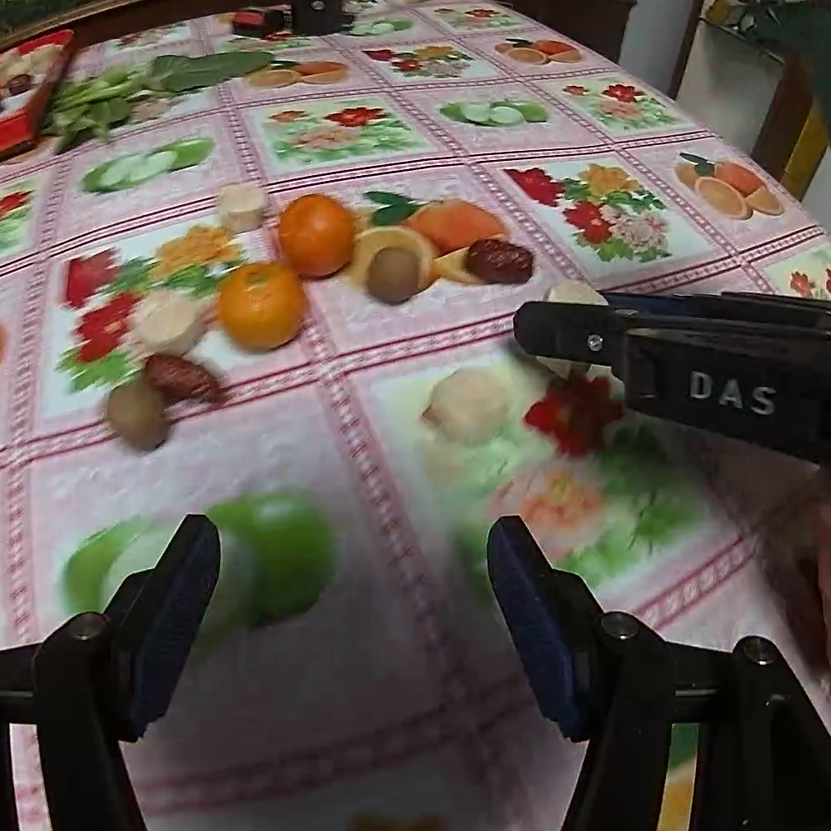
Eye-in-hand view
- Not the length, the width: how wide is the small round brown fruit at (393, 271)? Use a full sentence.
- The true width of the small round brown fruit at (393, 271) is 2.0 cm.
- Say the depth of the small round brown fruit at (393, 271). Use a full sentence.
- The small round brown fruit at (393, 271) is at a depth of 18.5 cm.
